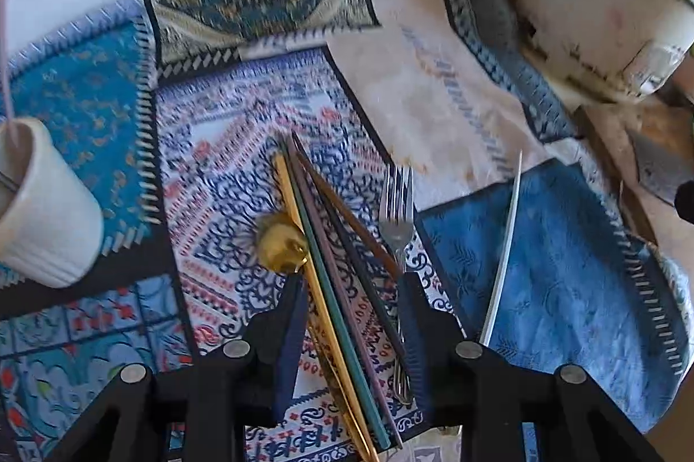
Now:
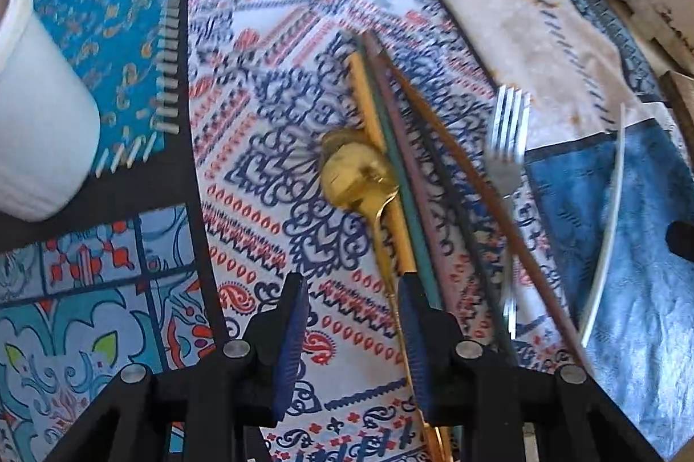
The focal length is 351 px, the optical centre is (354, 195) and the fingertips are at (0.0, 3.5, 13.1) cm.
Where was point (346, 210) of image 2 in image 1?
[277, 271]
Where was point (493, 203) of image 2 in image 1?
[386, 257]
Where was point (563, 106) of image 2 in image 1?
[457, 166]
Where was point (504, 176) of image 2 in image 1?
[397, 235]
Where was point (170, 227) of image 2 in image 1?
[159, 290]
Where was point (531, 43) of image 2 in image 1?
[431, 114]
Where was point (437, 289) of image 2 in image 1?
[344, 323]
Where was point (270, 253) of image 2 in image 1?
[227, 304]
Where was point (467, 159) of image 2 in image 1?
[363, 226]
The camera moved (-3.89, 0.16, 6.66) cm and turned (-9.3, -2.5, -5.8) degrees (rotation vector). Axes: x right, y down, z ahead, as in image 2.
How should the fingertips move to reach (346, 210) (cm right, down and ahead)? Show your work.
In image 1: (277, 271)
Lens distortion: too large to triangulate
Depth ≈ 15.6 cm
Right of the camera = (x − centre x) × depth ÷ focal length = (346 − 354) × 15.6 ÷ 351 = -0.4 cm
Down from the camera = (y − centre y) × depth ÷ focal length = (210 − 195) × 15.6 ÷ 351 = 0.7 cm
Offset = (right, down, depth) − fingertips = (-0.4, 0.7, 15.6) − (0.0, 3.5, 13.1) = (-0.4, -2.8, 2.5) cm
Is that point where the fingertips would close? no
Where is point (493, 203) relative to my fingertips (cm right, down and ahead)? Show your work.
In image 1: (386, 257)
Lens distortion: too large to triangulate
Depth ≈ 15.6 cm
Right of the camera ≈ 6.5 cm
Down from the camera ≈ 0.4 cm
Offset = (right, down, depth) − fingertips = (6.5, 0.4, 15.6) − (0.0, 3.5, 13.1) = (6.5, -3.1, 2.5) cm
Is that point where the fingertips would close? no
